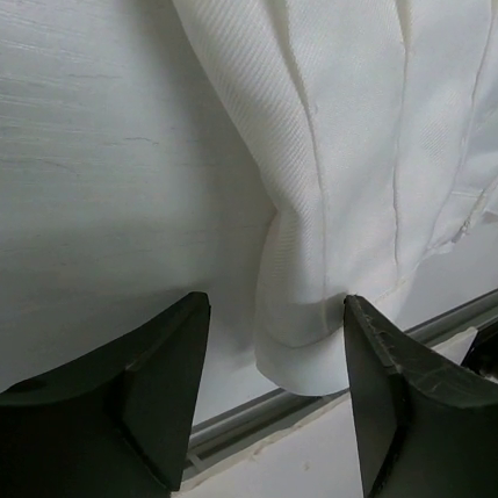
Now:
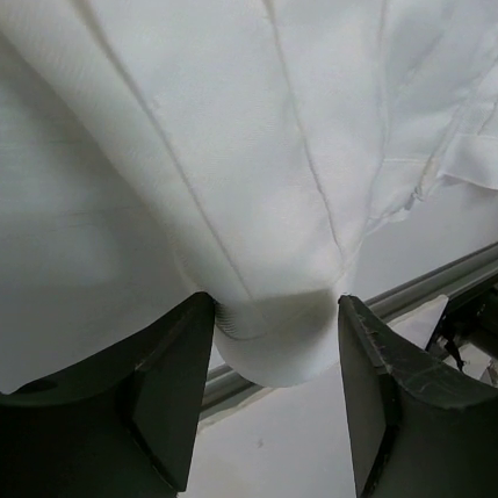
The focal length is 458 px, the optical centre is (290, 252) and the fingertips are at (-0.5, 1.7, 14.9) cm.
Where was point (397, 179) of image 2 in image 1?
[452, 211]
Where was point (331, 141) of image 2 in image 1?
[416, 163]
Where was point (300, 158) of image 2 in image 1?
[389, 175]
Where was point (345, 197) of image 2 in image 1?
[413, 219]
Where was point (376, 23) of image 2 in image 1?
[478, 62]
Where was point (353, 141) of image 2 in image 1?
[433, 166]
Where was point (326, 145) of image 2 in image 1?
[412, 167]
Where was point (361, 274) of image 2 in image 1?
[411, 301]
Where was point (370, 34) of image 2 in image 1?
[472, 71]
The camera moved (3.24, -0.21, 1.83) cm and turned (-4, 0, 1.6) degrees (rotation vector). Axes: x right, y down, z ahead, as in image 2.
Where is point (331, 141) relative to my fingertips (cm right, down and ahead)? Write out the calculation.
In image 1: (416, 163)
Lens distortion: small
Without the rotation = (416, 163) rotated by (4, 0, -1.6) degrees = (415, 126)
Parallax in x = 415 - 331 = 84 px
Pixels from centre = 415 - 290 = 125 px
Depth = (focal length * move right - pixels from centre * move ahead) / parallax = (458 * 3.24 - 125 * 1.83) / 84 = (1483.92 - 228.75) / 84 = 1255.17 / 84 = 14.9 cm
Right of the camera = (x - centre x) * depth / focal length = (331 - 290) * 14.9 / 458 = 1.3 cm
Down from the camera = (y - centre y) * depth / focal length = (141 - 252) * 14.9 / 458 = -3.6 cm
From the fingertips = (right, down, depth) - fingertips = (1.3, -3.6, 14.9) - (-0.5, 1.7, 14.9) = (1.8, -5.3, 0.0) cm
Is that point where the fingertips would close? no
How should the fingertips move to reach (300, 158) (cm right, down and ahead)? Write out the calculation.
In image 1: (389, 175)
Lens distortion: small
Without the rotation = (389, 175) rotated by (4, 0, -1.6) degrees = (388, 139)
Parallax in x = 388 - 300 = 88 px
Pixels from centre = 388 - 290 = 98 px
Depth = (focal length * move right - pixels from centre * move ahead) / parallax = (458 * 3.24 - 98 * 1.83) / 88 = (1483.92 - 179.34) / 88 = 1304.58 / 88 = 14.8 cm
Right of the camera = (x - centre x) * depth / focal length = (300 - 290) * 14.8 / 458 = 0.3 cm
Down from the camera = (y - centre y) * depth / focal length = (158 - 252) * 14.8 / 458 = -3.0 cm
From the fingertips = (right, down, depth) - fingertips = (0.3, -3.0, 14.8) - (-0.5, 1.7, 14.9) = (0.8, -4.7, -0.1) cm
Is that point where the fingertips would close? no
